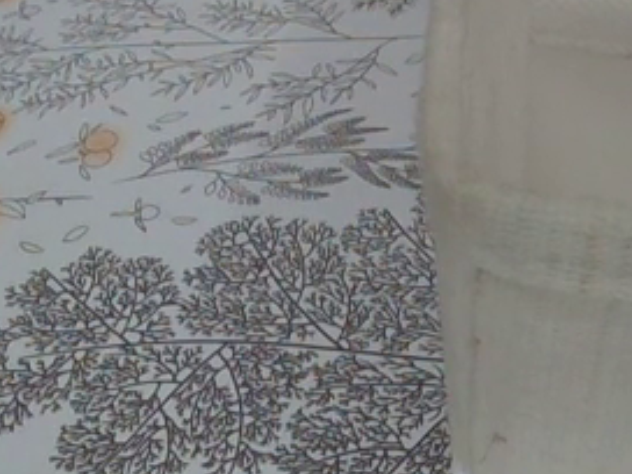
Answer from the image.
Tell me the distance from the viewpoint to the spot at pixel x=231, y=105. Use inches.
It's 10.7 in away.
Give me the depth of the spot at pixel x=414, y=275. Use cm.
About 21.8 cm.
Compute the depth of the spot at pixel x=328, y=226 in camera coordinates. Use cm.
The camera is 23.3 cm from the spot at pixel x=328, y=226.
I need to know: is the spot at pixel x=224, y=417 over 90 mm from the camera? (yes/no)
Yes
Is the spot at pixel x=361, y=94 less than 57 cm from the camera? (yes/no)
Yes
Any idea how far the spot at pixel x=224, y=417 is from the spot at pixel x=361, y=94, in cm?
About 11.4 cm.
